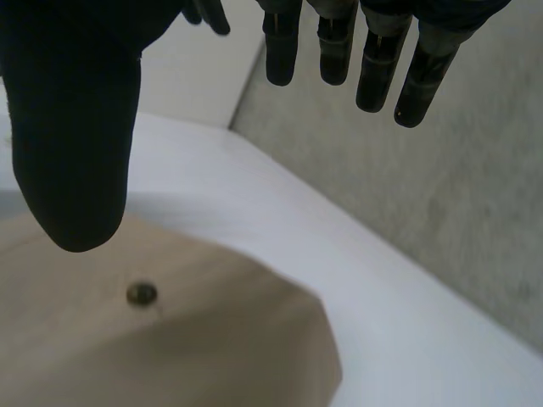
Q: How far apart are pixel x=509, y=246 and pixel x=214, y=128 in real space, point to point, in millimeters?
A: That's roughly 716 mm.
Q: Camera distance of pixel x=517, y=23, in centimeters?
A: 53.8 cm, roughly.
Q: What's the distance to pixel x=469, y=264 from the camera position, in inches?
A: It's 23.0 in away.
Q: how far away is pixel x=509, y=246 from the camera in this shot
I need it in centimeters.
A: It's about 54.7 cm away.
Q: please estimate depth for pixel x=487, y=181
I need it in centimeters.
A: Roughly 56.7 cm from the viewpoint.
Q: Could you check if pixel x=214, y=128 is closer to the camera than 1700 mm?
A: yes
